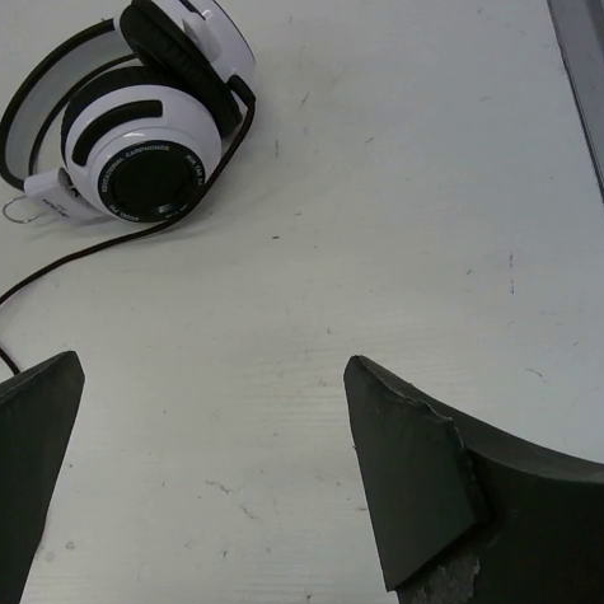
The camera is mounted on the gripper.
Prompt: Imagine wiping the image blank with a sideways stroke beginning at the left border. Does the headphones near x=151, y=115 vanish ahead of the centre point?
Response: yes

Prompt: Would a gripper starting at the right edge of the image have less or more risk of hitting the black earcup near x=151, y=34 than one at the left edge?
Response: less

